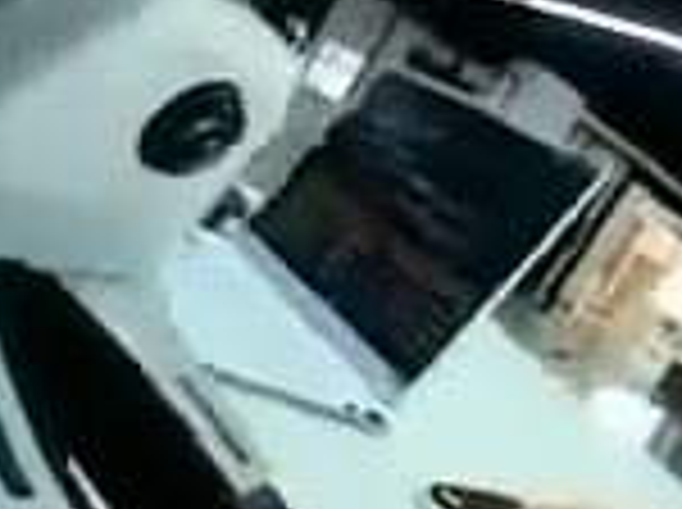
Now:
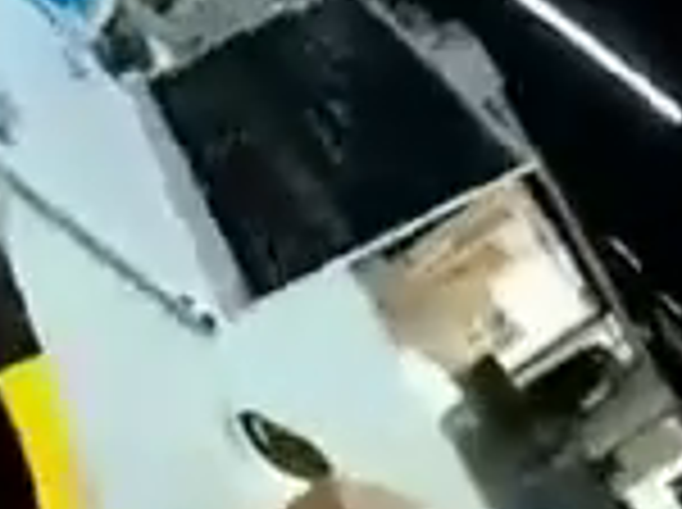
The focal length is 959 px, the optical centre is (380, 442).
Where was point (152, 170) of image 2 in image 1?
[276, 301]
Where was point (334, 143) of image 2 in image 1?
[431, 216]
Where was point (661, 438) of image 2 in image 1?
out of view
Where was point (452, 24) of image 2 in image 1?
[517, 64]
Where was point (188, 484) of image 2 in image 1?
out of view
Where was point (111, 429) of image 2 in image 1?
out of view
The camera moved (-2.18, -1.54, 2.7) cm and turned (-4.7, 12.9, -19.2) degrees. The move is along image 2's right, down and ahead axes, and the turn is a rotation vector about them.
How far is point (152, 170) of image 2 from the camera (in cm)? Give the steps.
Same point in image 1: (276, 301)
Lens distortion: too large to triangulate
Depth ≈ 78.1 cm
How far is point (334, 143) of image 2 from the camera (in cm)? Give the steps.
Same point in image 1: (431, 216)
Lens distortion: too large to triangulate
Depth ≈ 73.5 cm
